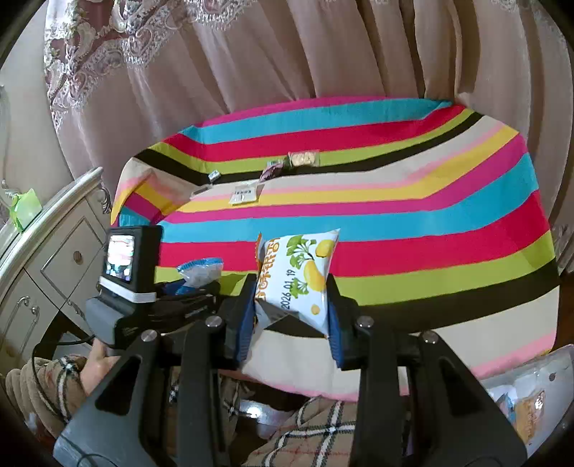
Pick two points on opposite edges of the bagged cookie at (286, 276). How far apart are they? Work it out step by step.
Actual size ≈ 3.4 cm
Edges: (259, 274), (325, 281)
Size in the image = √((325 - 259)² + (281 - 274)²) = 66 px
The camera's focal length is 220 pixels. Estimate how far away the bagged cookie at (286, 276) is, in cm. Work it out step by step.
Distance = focal length × actual size / size in the image = 220 × 3.4 / 66 = 11.3 cm
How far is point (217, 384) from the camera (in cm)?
5.5
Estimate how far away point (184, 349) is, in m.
0.062
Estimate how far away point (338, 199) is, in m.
0.403
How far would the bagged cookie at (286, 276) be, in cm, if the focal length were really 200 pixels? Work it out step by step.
Distance = focal length × actual size / size in the image = 200 × 3.4 / 66 = 10.3 cm
